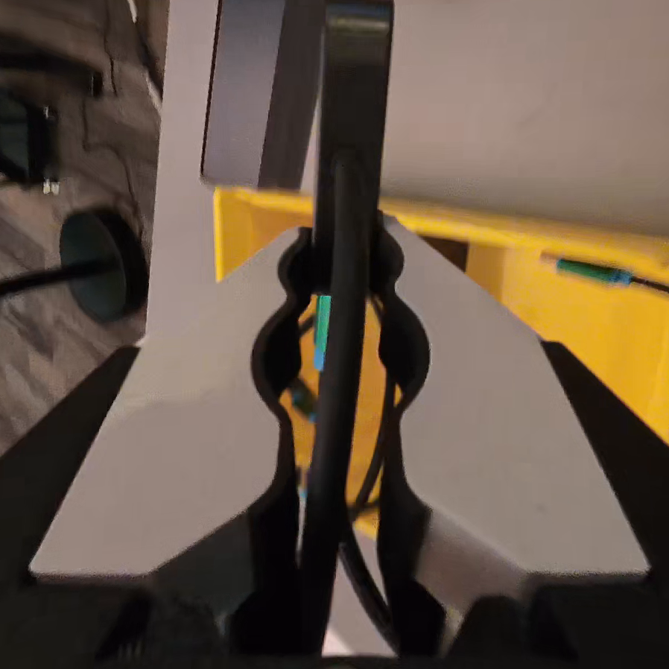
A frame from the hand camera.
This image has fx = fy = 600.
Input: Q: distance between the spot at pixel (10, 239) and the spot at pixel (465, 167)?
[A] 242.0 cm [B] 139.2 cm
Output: [A] 242.0 cm
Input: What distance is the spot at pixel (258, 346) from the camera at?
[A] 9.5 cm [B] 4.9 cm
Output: [A] 9.5 cm
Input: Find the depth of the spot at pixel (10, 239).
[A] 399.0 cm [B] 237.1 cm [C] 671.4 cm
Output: [B] 237.1 cm
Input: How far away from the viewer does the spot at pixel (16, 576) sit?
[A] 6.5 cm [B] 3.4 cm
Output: [A] 6.5 cm
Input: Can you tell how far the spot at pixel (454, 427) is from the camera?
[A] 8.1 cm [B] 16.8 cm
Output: [A] 8.1 cm
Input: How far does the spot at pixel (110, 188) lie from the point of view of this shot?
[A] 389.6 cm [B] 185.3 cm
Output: [B] 185.3 cm
